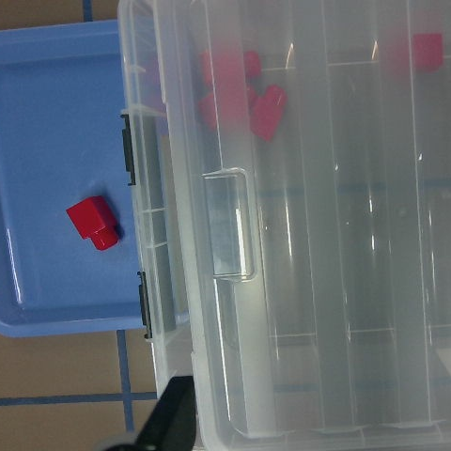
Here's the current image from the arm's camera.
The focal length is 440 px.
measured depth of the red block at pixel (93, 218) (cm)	47.1
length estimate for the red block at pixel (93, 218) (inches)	2.3
